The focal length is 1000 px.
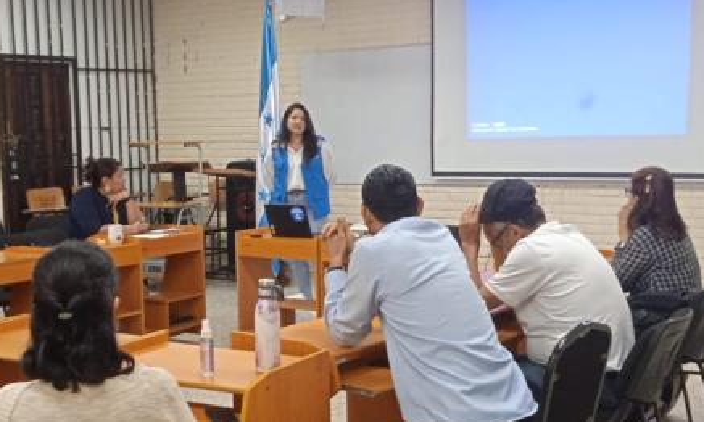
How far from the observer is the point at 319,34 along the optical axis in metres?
9.29

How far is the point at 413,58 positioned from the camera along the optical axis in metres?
8.78

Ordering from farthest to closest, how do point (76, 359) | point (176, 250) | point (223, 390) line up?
point (176, 250) > point (223, 390) > point (76, 359)

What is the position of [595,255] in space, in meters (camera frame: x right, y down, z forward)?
(0.82, 0.15, 3.40)

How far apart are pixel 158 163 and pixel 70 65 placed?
132 cm

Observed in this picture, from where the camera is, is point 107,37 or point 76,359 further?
point 107,37

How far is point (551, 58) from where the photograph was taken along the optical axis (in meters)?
8.09

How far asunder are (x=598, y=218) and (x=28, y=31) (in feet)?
17.4

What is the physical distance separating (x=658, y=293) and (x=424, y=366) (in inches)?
68.7

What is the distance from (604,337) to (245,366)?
3.18 ft

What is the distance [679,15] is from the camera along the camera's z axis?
754 cm

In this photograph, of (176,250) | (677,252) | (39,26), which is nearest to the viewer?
(677,252)

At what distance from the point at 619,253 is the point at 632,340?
799 millimetres

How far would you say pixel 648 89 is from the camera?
770cm

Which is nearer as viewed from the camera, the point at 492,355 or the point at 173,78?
the point at 492,355

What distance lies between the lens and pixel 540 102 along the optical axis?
8172 mm

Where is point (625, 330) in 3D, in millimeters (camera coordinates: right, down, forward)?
(943, 414, 3473)

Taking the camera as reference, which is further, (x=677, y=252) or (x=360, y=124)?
(x=360, y=124)

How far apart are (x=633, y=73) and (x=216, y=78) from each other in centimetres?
411

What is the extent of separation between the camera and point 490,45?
8367 mm

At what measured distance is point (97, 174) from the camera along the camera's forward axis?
603 cm

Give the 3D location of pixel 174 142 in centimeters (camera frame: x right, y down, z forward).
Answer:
(-174, -67, 982)

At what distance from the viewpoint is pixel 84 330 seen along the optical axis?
200 centimetres
